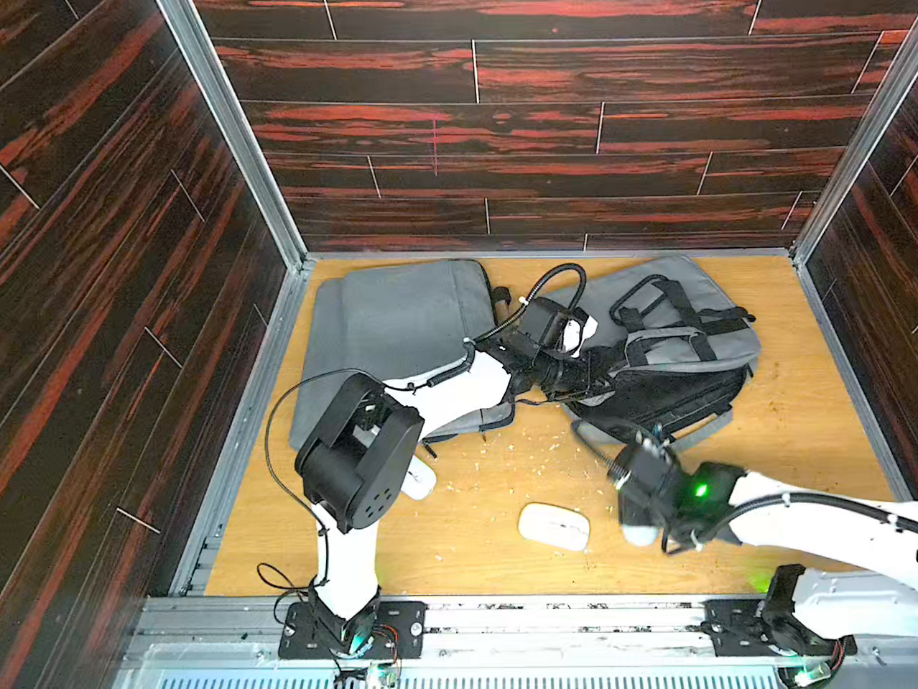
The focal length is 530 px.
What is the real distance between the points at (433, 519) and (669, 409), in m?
0.452
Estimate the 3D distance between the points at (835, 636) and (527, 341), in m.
0.498
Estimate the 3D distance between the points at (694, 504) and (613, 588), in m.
0.288
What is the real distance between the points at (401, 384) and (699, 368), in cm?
55.8
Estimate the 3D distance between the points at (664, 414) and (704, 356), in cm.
12.6
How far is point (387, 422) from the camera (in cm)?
49.8
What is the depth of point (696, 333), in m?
0.945
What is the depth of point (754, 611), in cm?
75.6
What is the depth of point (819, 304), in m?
1.188
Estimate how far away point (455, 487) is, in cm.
88.3
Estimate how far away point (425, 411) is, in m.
0.530
